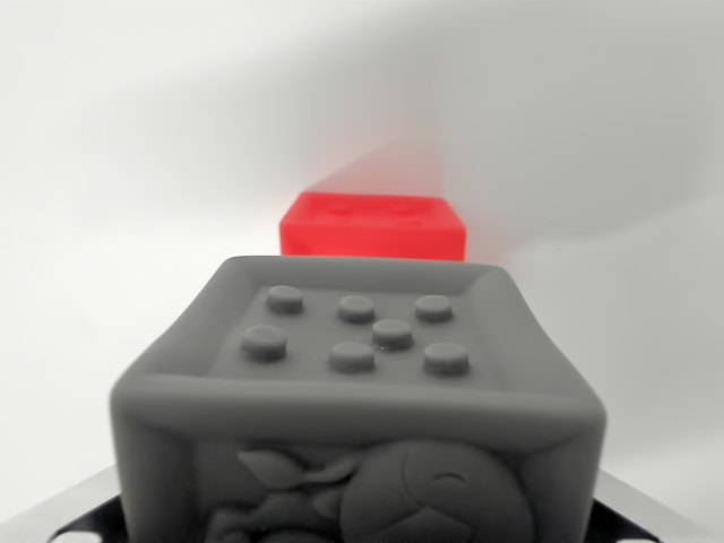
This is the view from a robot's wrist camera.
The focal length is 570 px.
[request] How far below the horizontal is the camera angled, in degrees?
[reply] 74°.
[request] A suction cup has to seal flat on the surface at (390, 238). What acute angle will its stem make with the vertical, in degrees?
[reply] 2°.
